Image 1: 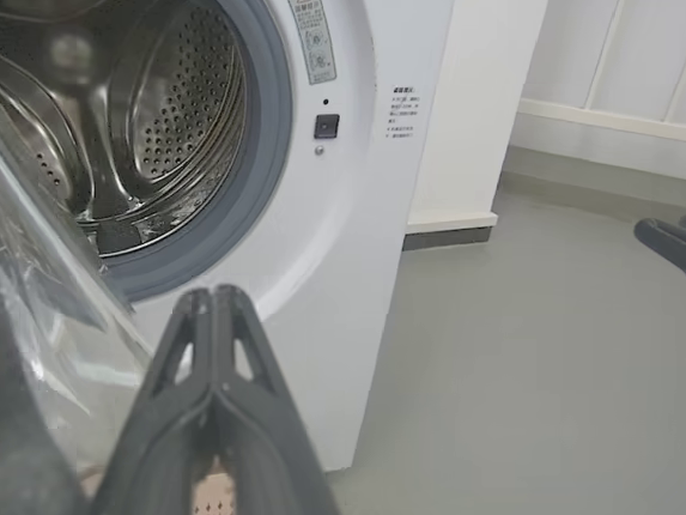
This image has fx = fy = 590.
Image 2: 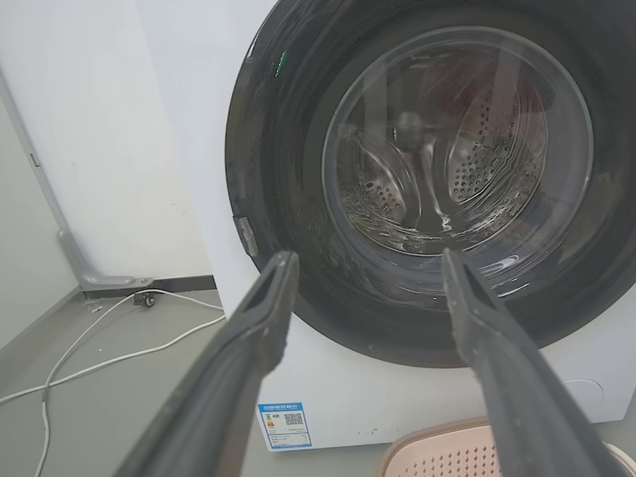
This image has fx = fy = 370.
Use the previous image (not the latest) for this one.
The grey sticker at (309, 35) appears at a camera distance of 49.9 cm.
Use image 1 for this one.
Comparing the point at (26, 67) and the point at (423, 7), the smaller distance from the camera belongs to the point at (423, 7).
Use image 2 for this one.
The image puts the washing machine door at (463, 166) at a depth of 44.0 cm.
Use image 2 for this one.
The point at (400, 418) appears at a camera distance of 57.7 cm.
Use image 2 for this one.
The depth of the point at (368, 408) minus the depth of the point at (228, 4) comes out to 21.5 cm.
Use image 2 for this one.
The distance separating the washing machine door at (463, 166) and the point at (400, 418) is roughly 40.6 cm.
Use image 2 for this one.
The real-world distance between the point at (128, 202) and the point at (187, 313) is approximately 35.7 cm.
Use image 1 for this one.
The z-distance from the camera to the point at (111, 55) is 78.2 cm.
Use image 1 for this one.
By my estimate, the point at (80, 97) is 78.4 cm from the camera.
